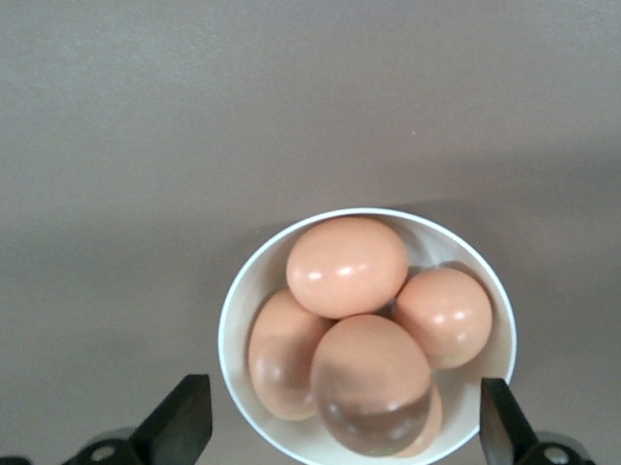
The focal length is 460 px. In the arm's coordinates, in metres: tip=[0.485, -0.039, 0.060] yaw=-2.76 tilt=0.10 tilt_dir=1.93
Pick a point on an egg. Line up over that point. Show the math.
Egg: at (369, 381)
Going straight down, the gripper lands at: (349, 387)
Gap right in the image: about 0.008 m
Gap up in the image: about 0.006 m
Image right, in the arm's axes = (cos(yaw), sin(yaw)) = (cos(-2.76), sin(-2.76)) = (-0.928, -0.372)
Image up, in the arm's axes = (-sin(yaw), cos(yaw)) = (0.372, -0.928)
Move = gap right * image right + gap up * image up = 0.008 * (-0.928, -0.372) + 0.006 * (0.372, -0.928) = (-0.005, -0.009) m
Goal = tip + move = (0.485, -0.039) + (-0.005, -0.009) = (0.480, -0.048) m
Length of the move = sqrt((-0.005)^2 + (-0.009)^2) = 0.010 m
Lined up before moving (within 0.02 m)? 0.010 < 0.02, so yes
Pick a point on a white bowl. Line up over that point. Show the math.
White bowl: at (242, 324)
Going straight down, the gripper lands at: (349, 387)
Gap right in the image: about -0.047 m
Gap up in the image: about 0.009 m
Image right, in the arm's axes = (cos(yaw), sin(yaw)) = (cos(-2.76), sin(-2.76)) = (-0.928, -0.372)
Image up, in the arm's axes = (-sin(yaw), cos(yaw)) = (0.372, -0.928)
Move = gap right * image right + gap up * image up = -0.047 * (-0.928, -0.372) + 0.009 * (0.372, -0.928) = (0.047, 0.009) m
Goal = tip + move = (0.485, -0.039) + (0.047, 0.009) = (0.532, -0.030) m
Length of the move = sqrt(0.047^2 + 0.009^2) = 0.048 m
Lined up before moving (within 0.02 m)? 0.048 >= 0.02, so no
